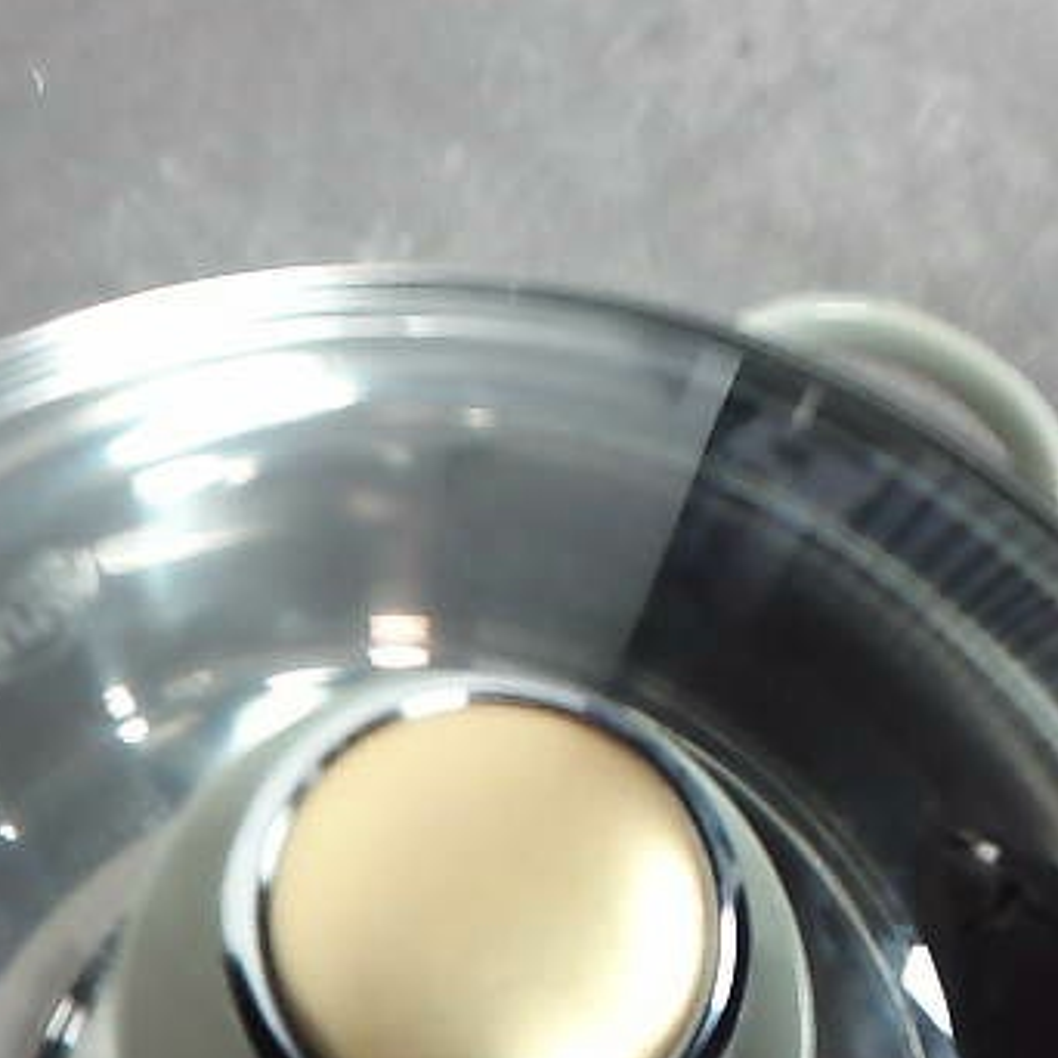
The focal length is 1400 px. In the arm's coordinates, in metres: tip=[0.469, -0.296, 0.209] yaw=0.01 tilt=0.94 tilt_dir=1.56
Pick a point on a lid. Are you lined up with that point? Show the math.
Lid: at (363, 861)
Where the gripper would land, going straight down: (442, 864)
Error right in the image ≈ -0.007 m
Error up in the image ≈ -0.002 m
Image right, in the arm's axes = (cos(yaw), sin(yaw)) = (cos(0.01), sin(0.01)) = (1.000, 0.010)
Image up, in the arm's axes = (-sin(yaw), cos(yaw)) = (-0.010, 1.000)
Move = error right * image right + error up * image up = -0.007 * (1.000, 0.010) + (-0.002) * (-0.010, 1.000) = (-0.007, -0.002) m
Target = tip + move = (0.469, -0.296) + (-0.007, -0.002) = (0.462, -0.298) m
Distance to move = sqrt((-0.007)^2 + (-0.002)^2) = 0.007 m
Lined up (within 0.02 m)? 0.007 < 0.02, so yes
